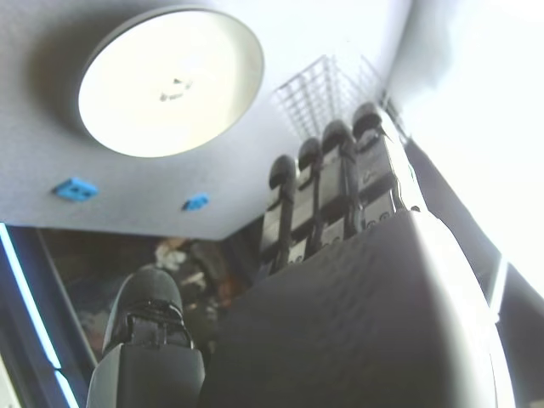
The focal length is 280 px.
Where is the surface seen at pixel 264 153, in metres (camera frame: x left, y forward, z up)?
(0.053, 0.561, 0.128)

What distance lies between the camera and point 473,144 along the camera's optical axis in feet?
1.781

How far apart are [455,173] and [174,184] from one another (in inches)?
23.79

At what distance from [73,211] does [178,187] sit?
15.3cm

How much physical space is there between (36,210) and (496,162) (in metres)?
0.738

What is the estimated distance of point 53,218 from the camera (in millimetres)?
370

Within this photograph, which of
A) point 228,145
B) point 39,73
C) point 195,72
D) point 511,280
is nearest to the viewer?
point 39,73

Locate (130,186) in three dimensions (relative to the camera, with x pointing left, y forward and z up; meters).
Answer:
(0.234, 0.407, 0.044)

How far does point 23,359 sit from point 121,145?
1.401 feet

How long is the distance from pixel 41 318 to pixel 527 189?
0.933m

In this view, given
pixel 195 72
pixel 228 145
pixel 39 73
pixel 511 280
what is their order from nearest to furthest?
pixel 39 73 < pixel 195 72 < pixel 228 145 < pixel 511 280

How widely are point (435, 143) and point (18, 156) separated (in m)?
0.693

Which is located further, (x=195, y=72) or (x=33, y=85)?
(x=195, y=72)

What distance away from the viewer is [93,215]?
0.415m

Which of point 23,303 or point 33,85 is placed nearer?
point 33,85

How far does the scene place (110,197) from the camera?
402mm

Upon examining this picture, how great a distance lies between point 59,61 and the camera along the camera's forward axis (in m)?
0.211

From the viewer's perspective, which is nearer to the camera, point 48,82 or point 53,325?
point 48,82

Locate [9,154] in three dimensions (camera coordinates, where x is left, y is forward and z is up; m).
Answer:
(0.262, 0.253, 0.059)

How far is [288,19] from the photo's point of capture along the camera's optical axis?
306 millimetres

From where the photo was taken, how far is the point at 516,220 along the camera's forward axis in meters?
0.603

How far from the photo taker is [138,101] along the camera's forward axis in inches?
11.20

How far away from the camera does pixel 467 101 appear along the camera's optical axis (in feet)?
1.583
